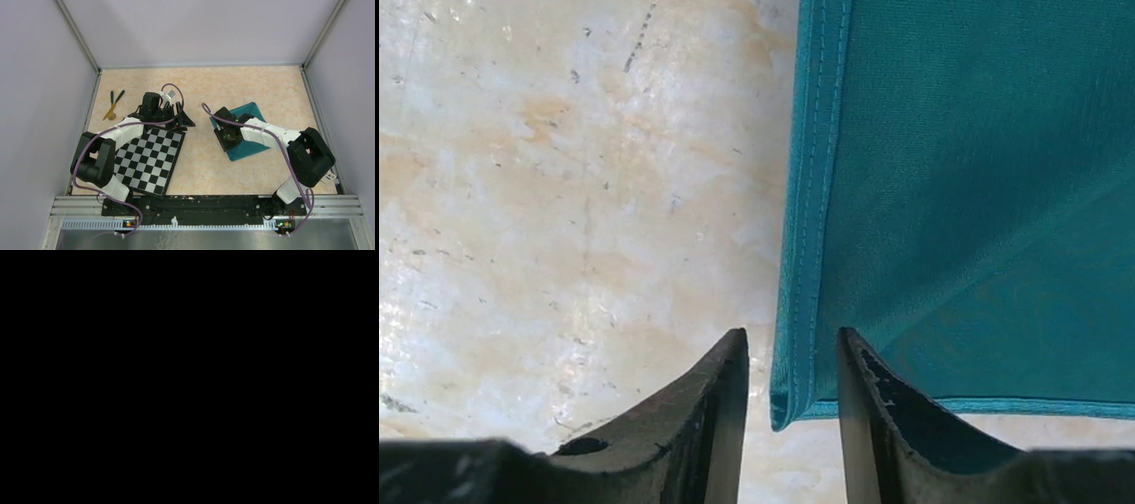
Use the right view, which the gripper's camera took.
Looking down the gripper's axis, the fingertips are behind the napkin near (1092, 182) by 0.037 metres.
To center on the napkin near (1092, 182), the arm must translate right.
